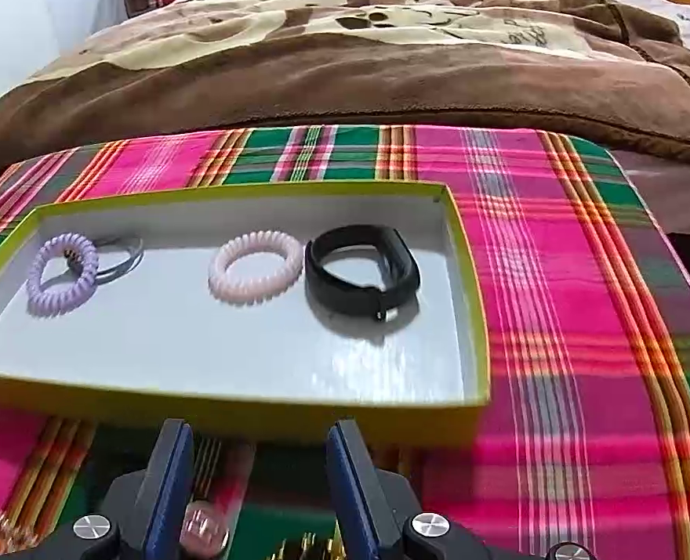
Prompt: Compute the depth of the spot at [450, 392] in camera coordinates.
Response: Approximately 20.3 cm

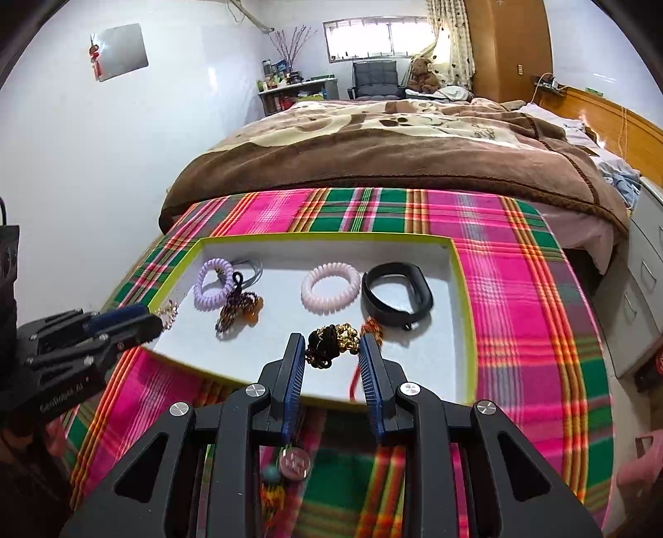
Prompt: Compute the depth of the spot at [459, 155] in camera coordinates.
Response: Approximately 58.0 cm

